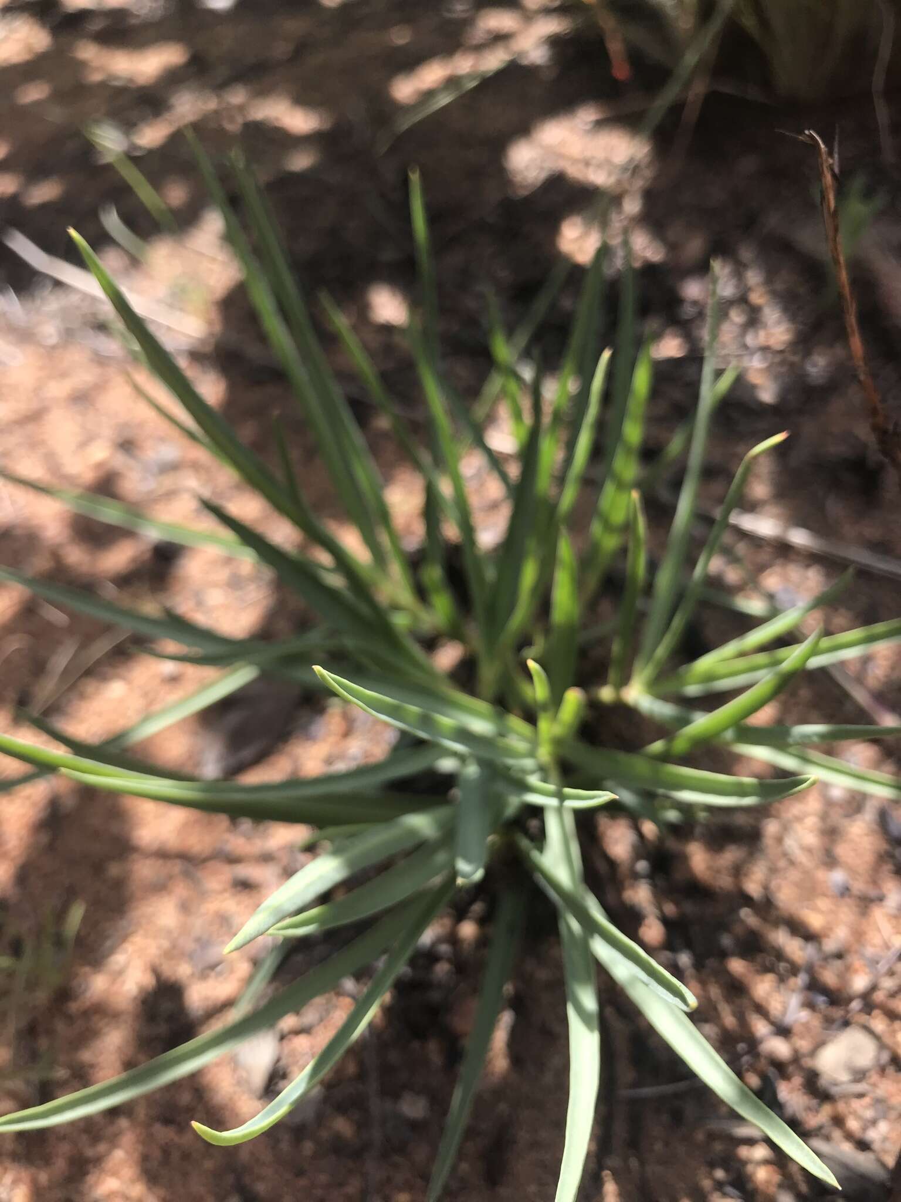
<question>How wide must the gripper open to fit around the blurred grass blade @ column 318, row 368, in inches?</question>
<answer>Roughly 0.2 inches</answer>
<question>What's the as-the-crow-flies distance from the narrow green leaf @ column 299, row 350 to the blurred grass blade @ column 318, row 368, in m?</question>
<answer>Roughly 0.007 metres</answer>
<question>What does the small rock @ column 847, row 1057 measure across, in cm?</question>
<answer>Roughly 1.3 centimetres</answer>
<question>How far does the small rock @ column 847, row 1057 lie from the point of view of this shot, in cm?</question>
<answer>Roughly 28.0 centimetres</answer>
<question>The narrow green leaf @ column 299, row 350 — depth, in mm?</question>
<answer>Roughly 302 millimetres</answer>
